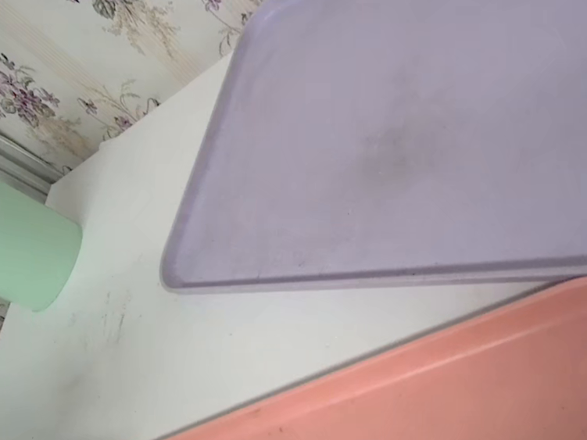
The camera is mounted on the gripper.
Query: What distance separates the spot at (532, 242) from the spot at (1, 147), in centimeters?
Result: Somewhere around 73.3 cm.
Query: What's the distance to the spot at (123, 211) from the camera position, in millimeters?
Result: Around 549 mm.
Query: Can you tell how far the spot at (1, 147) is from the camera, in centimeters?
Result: That's 75.1 cm.
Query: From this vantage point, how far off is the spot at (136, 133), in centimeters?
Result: 62.3 cm, roughly.
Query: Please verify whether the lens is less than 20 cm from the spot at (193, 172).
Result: No
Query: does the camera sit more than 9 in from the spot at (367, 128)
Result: Yes
